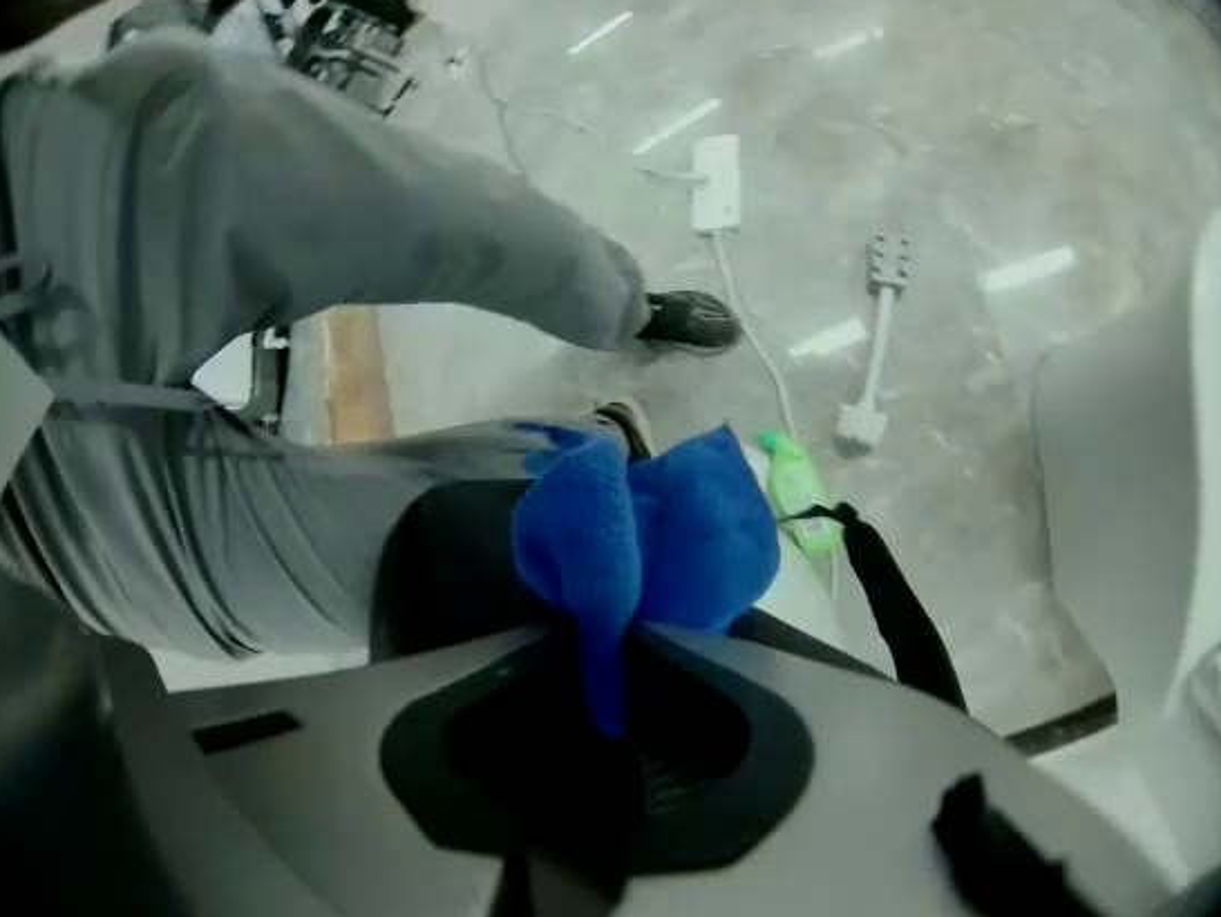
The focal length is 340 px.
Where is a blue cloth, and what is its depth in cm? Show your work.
Position in the image: (669, 537)
Edge pixels: (544, 597), (758, 490)
Size in pixels = √((758 − 544)² + (597 − 490)²) = 239 px
Real size ≈ 7.9 cm
Depth = focal length × real size / size in pixels = 340 × 7.9 / 239 = 11.2 cm
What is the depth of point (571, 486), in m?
0.104
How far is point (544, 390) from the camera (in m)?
0.748
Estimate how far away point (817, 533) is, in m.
0.444
